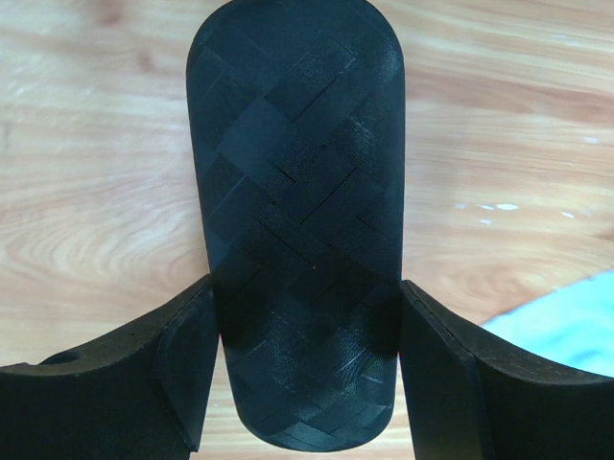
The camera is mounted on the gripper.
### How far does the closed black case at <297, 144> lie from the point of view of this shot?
Its depth is about 112 mm.

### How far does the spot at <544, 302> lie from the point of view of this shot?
Its depth is about 238 mm.

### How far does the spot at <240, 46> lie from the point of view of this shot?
Its depth is about 106 mm.

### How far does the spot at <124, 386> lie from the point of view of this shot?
Its depth is about 70 mm.

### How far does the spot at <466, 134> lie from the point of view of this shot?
Its depth is about 200 mm.

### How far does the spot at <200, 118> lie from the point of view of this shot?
Its depth is about 114 mm.

